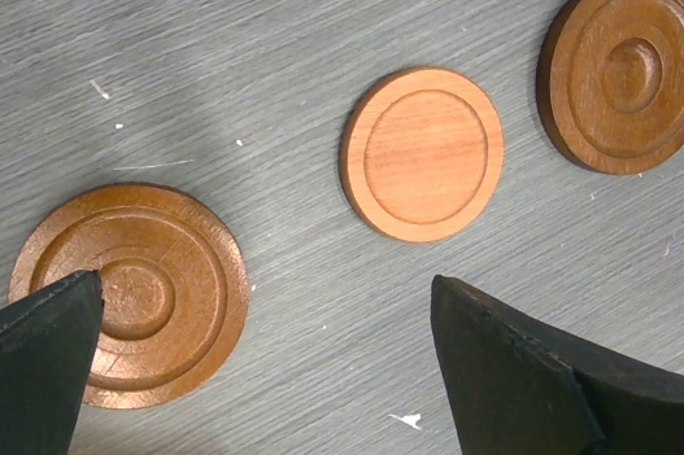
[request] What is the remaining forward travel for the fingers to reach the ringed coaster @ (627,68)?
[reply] 17.6cm
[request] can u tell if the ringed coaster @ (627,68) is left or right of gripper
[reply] Right
